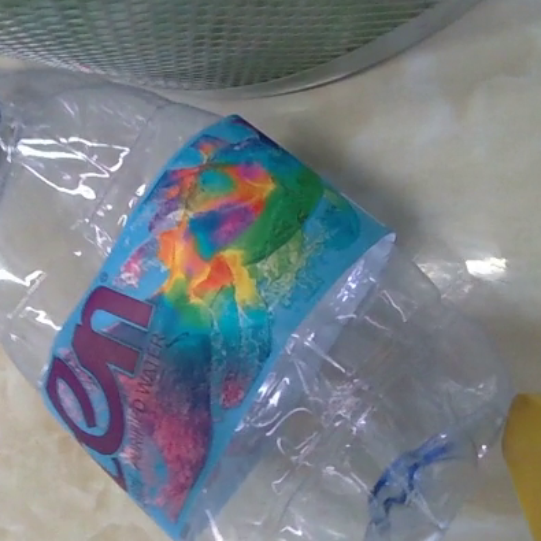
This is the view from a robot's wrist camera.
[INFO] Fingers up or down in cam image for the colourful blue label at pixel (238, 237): up
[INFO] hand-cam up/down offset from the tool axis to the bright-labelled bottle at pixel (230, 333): 8 millimeters up
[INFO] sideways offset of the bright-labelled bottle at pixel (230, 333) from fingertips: 3 millimeters left
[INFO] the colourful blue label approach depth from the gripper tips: 27 millimeters
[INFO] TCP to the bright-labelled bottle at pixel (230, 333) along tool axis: 15 millimeters
